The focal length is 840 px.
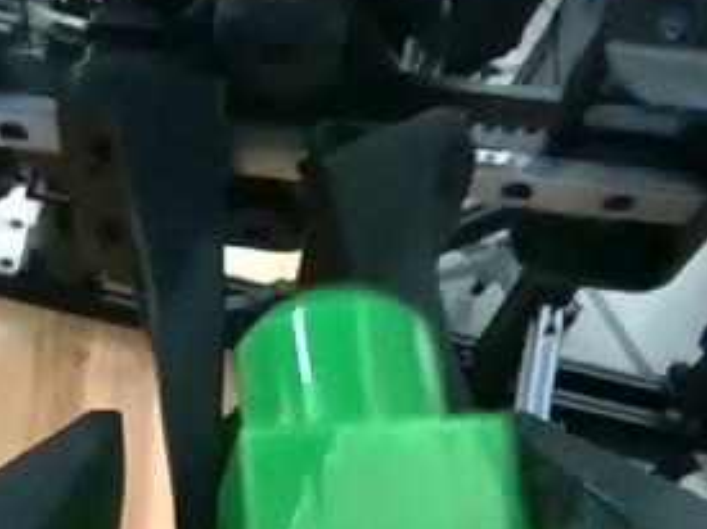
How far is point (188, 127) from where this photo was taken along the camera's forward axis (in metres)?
0.14

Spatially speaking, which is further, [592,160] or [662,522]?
[592,160]

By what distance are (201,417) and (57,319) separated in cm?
52.0

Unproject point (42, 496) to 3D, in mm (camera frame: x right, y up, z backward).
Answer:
(-29, -22, -74)

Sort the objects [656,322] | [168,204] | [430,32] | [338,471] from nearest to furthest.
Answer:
[338,471], [168,204], [430,32], [656,322]

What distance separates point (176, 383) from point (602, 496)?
0.07 meters

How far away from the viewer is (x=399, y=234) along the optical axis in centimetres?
13.3

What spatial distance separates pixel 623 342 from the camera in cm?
279.2

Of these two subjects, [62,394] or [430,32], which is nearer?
[430,32]

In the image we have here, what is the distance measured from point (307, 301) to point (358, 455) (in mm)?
23

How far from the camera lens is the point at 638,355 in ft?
9.01

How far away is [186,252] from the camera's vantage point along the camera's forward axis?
0.13 meters

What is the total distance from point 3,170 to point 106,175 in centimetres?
3.6

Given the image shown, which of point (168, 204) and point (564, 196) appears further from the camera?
point (564, 196)

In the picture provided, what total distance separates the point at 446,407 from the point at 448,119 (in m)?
0.06

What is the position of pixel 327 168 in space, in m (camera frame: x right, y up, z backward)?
(-0.005, 0.015, -0.136)

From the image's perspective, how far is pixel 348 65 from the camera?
0.16 metres

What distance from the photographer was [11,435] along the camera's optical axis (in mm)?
497

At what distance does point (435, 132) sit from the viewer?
141mm

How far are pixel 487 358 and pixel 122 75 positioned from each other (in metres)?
0.59

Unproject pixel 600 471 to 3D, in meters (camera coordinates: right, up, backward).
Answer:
(0.025, -0.021, -0.088)

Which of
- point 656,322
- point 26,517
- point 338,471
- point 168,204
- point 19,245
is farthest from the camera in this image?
point 656,322

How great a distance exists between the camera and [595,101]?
0.16 meters
